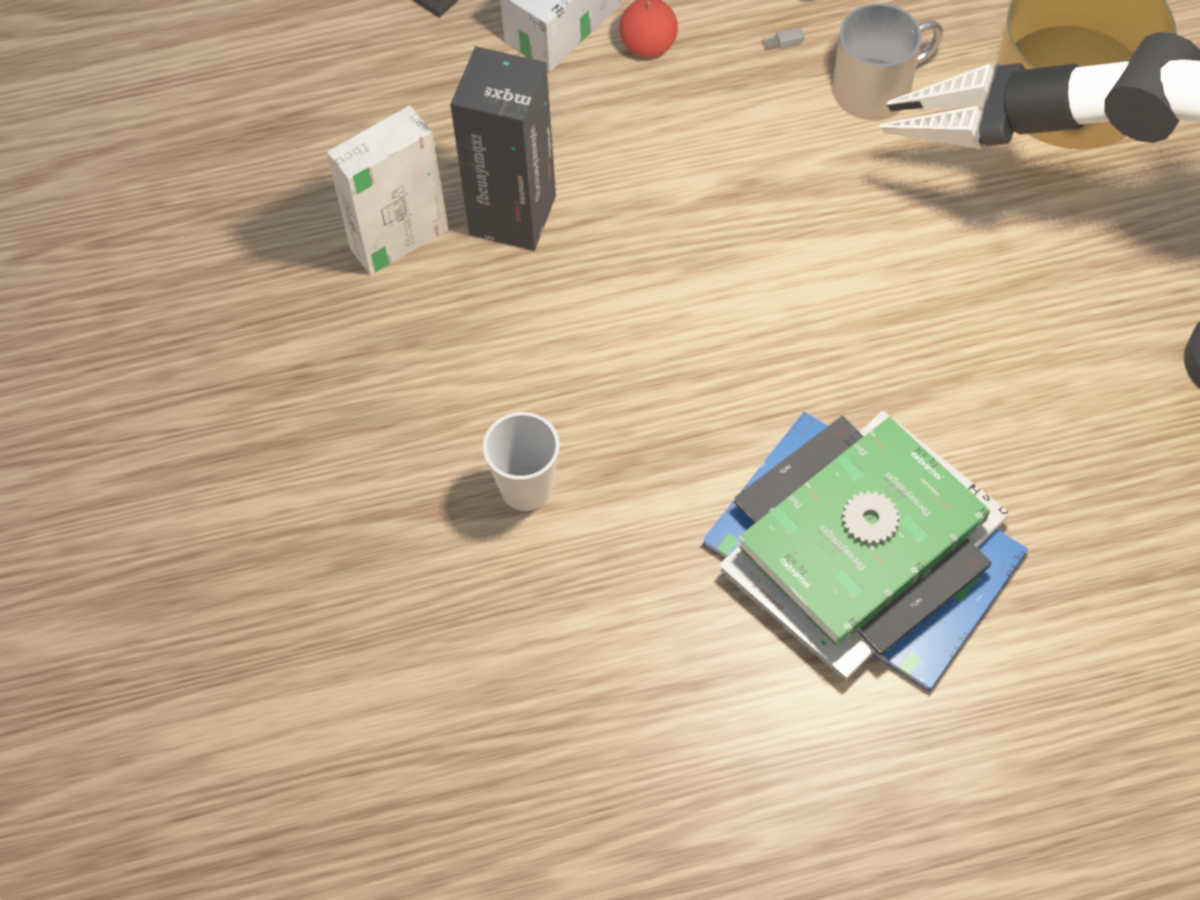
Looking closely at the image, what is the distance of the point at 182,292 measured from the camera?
73.75 inches

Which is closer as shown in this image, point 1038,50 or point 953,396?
point 953,396

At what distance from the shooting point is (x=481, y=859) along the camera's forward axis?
1.59 metres

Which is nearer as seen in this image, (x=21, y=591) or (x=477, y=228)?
(x=21, y=591)

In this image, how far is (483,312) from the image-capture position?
73.00 inches

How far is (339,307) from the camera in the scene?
6.105 feet

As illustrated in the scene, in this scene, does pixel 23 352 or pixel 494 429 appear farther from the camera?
pixel 23 352

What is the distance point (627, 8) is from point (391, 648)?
0.74m

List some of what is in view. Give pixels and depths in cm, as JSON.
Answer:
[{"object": "box", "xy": [505, 147], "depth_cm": 174.5}, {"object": "gear", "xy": [864, 528], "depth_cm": 166.5}]

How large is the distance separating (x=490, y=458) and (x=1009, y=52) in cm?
68.7

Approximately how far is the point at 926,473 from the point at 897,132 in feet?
1.11

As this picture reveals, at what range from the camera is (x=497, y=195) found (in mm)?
1819

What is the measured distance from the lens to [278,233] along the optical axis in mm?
1905

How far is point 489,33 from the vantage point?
2023mm

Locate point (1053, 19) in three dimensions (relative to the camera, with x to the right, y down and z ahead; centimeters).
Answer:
(48.5, -46.0, 199.5)

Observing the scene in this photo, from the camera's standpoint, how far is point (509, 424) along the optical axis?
170.8 cm

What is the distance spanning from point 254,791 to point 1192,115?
998 mm

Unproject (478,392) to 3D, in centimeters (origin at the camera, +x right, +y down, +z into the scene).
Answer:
(-11.8, -5.6, 181.1)
